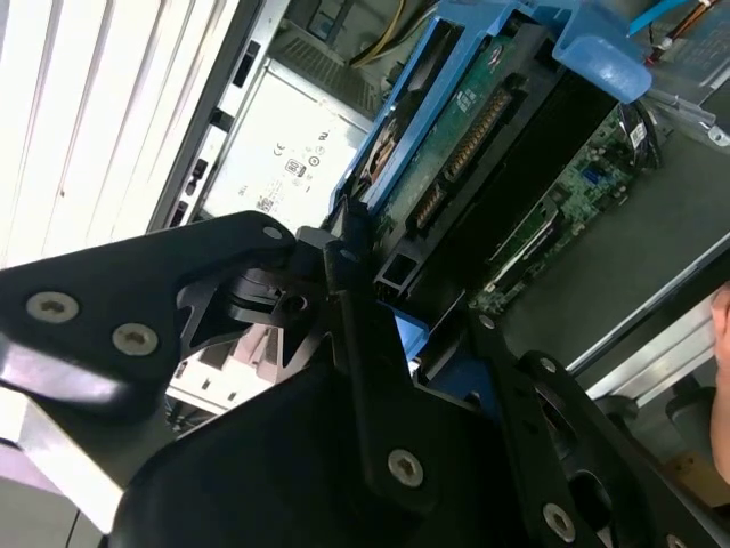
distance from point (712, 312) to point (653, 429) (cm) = 169.2
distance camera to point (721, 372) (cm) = 57.9
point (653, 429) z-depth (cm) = 189.2
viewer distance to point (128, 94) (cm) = 42.5
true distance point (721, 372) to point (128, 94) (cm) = 76.5
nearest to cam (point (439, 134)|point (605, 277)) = point (439, 134)
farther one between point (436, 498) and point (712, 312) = point (712, 312)
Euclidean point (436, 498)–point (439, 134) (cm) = 9.9
